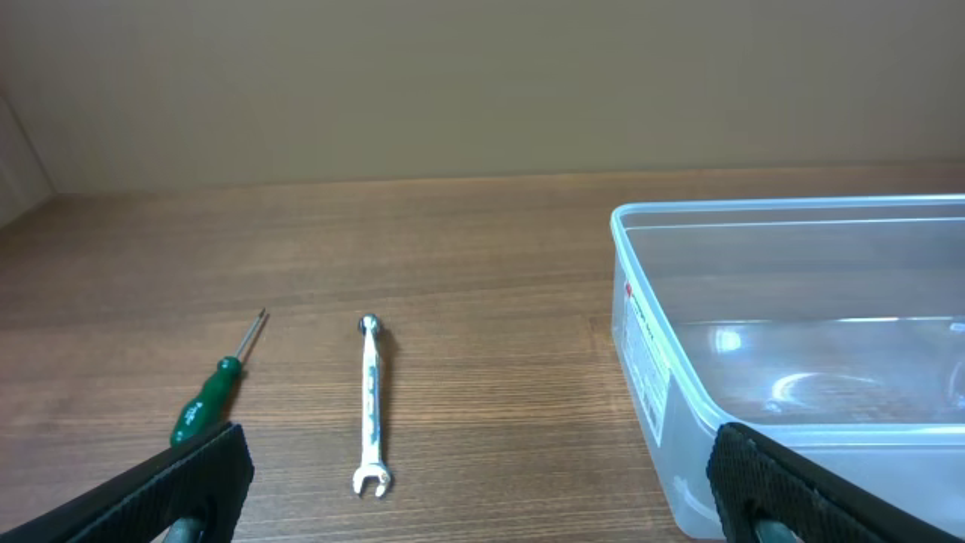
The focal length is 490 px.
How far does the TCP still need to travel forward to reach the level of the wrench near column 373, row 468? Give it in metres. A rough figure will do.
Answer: Estimated 0.12 metres.
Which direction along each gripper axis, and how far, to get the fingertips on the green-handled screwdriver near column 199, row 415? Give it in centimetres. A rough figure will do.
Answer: Move 17 centimetres to the left, 13 centimetres down and 15 centimetres forward.
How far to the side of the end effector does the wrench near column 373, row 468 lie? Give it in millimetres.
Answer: Maybe 61 millimetres to the left.
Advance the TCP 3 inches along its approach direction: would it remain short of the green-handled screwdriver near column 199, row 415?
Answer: yes
